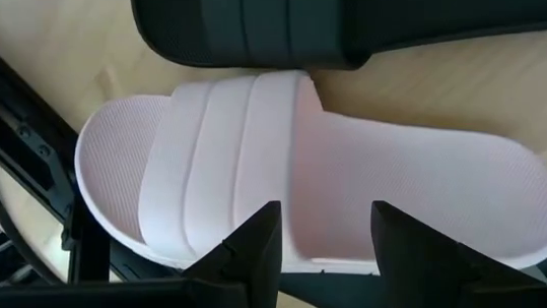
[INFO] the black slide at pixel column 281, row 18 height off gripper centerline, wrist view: Up by 6.2 centimetres.
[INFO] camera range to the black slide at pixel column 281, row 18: 14.2 centimetres.
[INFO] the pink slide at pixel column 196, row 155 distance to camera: 15.3 centimetres.
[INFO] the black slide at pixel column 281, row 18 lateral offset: Left by 1.7 centimetres.
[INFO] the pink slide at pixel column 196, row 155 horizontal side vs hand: Left.
